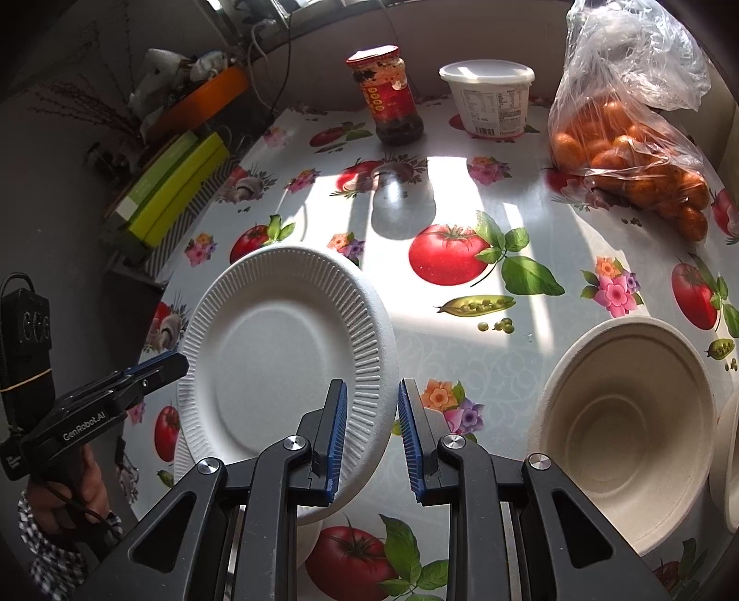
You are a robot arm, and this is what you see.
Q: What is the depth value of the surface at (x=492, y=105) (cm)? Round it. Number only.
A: 24
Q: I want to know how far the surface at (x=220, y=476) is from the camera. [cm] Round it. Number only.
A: 6
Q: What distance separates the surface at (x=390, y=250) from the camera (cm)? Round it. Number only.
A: 25
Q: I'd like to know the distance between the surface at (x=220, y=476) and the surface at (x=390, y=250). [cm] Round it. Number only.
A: 22
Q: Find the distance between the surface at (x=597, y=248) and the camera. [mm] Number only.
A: 176
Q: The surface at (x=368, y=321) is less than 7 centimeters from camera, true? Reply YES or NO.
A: NO.
